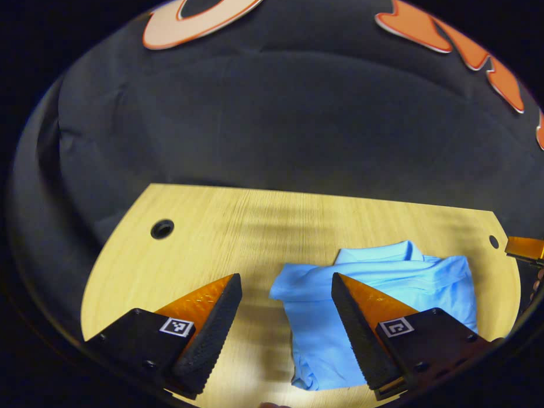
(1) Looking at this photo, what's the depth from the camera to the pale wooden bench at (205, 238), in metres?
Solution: The depth is 0.327 m.
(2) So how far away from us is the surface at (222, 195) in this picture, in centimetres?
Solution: 41.0 cm, roughly.
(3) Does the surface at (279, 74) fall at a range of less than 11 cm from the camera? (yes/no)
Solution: No.
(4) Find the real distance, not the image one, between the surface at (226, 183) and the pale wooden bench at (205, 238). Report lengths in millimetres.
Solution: Looks like 139 mm.
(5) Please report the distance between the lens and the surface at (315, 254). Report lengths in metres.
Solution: It's 0.298 m away.
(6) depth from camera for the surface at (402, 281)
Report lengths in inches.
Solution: 8.9 in, roughly.
